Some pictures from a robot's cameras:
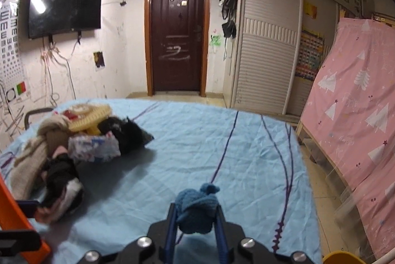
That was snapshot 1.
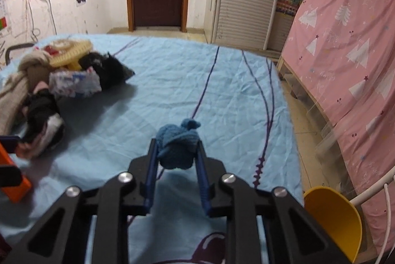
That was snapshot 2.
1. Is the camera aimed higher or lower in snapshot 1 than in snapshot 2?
Higher
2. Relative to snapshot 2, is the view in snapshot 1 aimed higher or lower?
Higher
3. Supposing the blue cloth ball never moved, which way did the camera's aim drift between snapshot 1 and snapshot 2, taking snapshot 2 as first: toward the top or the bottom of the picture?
The top
